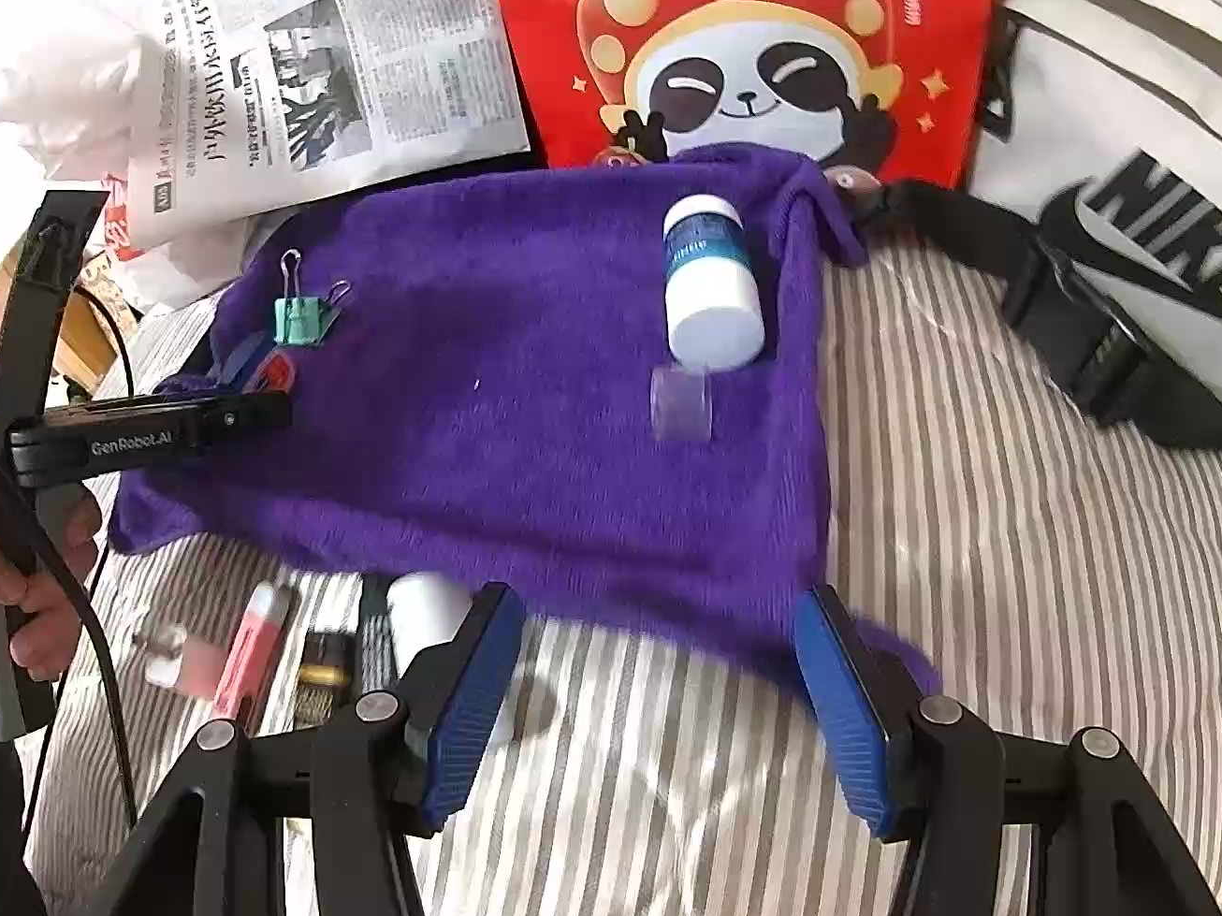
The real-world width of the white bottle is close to 35 mm.
